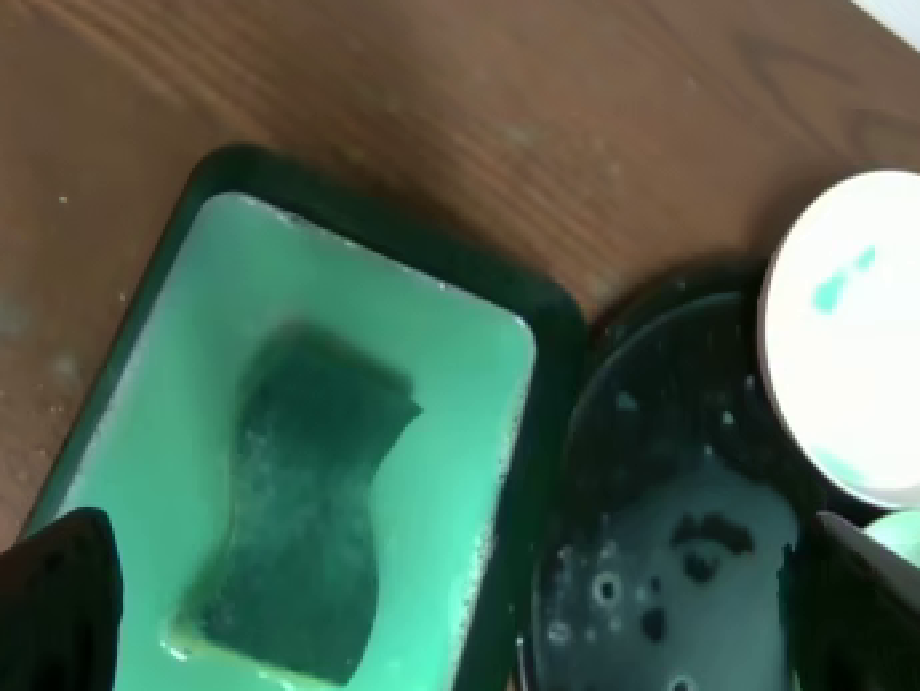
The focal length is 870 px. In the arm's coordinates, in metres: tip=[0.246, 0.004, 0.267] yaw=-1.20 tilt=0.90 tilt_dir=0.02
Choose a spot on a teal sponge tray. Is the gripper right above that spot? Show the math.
Teal sponge tray: at (321, 436)
Going straight down, the gripper lands at: (157, 575)
Gap right in the picture ≈ 0.059 m
Gap up in the picture ≈ 0.057 m
Picture right, in the arm's axes = (cos(yaw), sin(yaw)) = (cos(-1.20), sin(-1.20)) = (0.362, -0.932)
Picture up, in the arm's axes = (-sin(yaw), cos(yaw)) = (0.932, 0.362)
Move = gap right × picture right + gap up × picture up = 0.059 × (0.362, -0.932) + 0.057 × (0.932, 0.362) = (0.074, -0.034) m
New position = tip + move = (0.246, 0.004) + (0.074, -0.034) = (0.320, -0.030) m
Length of the move = √(0.074² + (-0.034)²) = 0.081 m
Lined up (within 0.02 m)? 0.081 ≥ 0.02, so no
